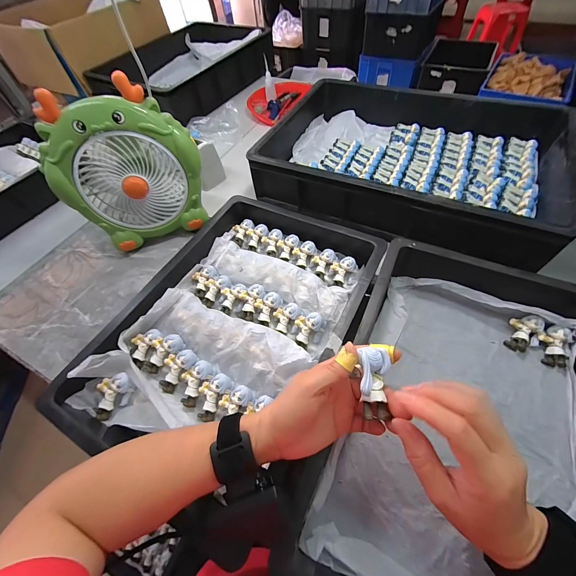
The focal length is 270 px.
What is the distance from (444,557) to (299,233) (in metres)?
0.485

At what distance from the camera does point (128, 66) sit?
41.98 inches

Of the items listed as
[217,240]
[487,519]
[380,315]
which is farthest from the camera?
[217,240]

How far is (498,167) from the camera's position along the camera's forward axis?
22.89 inches

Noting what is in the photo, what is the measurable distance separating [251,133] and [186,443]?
878 mm

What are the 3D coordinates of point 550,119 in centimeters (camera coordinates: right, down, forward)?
(55.9, -36.0, 57.8)

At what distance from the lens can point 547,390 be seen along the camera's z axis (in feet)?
1.235

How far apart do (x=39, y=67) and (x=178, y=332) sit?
1.095m

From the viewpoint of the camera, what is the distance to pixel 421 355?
427 millimetres

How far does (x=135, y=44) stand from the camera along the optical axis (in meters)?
1.006

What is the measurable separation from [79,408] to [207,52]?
1.324m

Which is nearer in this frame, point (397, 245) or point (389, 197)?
point (397, 245)

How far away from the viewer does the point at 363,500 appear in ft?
1.076

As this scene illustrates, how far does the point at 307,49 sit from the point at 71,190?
7.794 feet

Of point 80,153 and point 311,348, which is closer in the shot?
point 311,348

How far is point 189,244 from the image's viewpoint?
0.480m

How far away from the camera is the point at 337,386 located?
26.5cm

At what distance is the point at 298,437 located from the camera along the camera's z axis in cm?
24.3

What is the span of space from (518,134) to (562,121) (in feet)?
0.229

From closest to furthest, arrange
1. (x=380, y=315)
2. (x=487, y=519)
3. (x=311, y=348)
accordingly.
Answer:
(x=487, y=519) → (x=311, y=348) → (x=380, y=315)

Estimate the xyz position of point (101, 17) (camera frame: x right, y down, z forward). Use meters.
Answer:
(-0.628, -0.907, 0.911)

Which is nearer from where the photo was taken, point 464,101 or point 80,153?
point 80,153

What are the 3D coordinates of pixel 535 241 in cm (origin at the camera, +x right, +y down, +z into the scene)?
(38.9, -7.2, 42.6)
